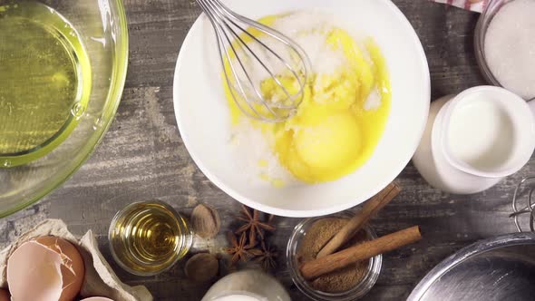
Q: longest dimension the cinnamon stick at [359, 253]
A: 3.0 inches
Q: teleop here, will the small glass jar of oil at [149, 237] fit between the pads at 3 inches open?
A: yes
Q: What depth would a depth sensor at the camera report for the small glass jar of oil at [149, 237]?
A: 21.5 inches
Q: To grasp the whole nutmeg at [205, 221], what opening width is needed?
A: 0.7 inches
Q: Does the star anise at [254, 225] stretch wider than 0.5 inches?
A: yes
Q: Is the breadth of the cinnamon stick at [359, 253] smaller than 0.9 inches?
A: yes
